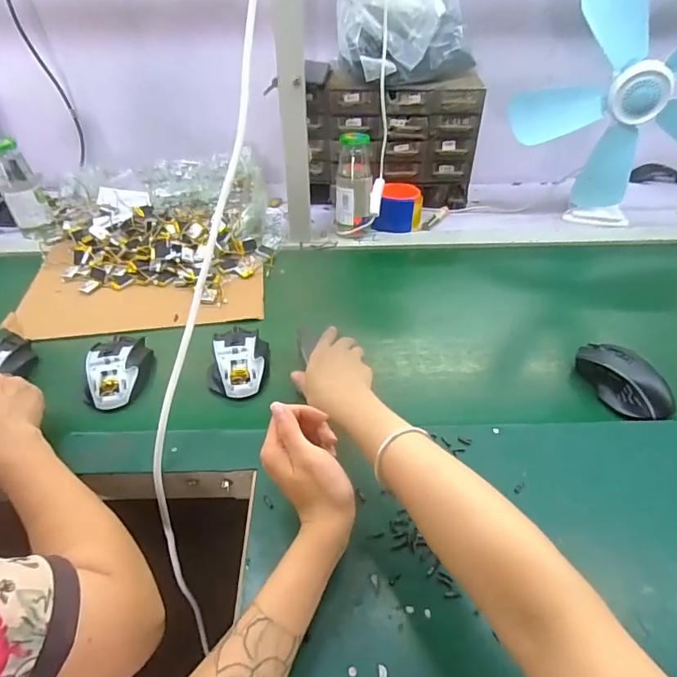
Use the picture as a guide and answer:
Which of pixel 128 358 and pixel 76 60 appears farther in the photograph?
pixel 76 60

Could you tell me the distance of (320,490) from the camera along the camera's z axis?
35.8 centimetres

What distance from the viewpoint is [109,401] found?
54.7 cm

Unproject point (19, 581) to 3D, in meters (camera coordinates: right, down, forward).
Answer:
(-0.212, 0.161, 0.306)

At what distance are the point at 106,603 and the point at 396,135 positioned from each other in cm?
79.5

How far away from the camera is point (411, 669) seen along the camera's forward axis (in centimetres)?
34.3

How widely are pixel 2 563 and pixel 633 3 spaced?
0.96m

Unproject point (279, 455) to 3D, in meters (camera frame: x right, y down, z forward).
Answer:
(-0.048, 0.094, 0.374)

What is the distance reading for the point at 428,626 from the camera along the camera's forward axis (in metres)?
0.36

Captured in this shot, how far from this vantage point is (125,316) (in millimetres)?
697

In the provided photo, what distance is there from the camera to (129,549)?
40.2 centimetres

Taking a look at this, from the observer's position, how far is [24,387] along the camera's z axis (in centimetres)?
48.0

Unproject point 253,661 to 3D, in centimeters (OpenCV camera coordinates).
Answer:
(-5.6, 21.3, 30.5)

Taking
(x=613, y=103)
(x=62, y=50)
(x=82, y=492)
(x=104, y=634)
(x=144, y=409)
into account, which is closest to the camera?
(x=104, y=634)

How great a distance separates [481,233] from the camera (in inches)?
33.82

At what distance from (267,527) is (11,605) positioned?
0.646 ft

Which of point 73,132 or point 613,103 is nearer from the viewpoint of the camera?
point 613,103

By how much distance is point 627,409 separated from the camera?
53.4cm

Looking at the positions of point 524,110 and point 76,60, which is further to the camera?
point 76,60

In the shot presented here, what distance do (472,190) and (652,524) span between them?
76.4cm

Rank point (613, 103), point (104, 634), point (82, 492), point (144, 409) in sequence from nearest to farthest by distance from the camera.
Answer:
point (104, 634) → point (82, 492) → point (144, 409) → point (613, 103)

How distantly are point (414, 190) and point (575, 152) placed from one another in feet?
1.44

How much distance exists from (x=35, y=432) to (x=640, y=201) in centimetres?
121.3
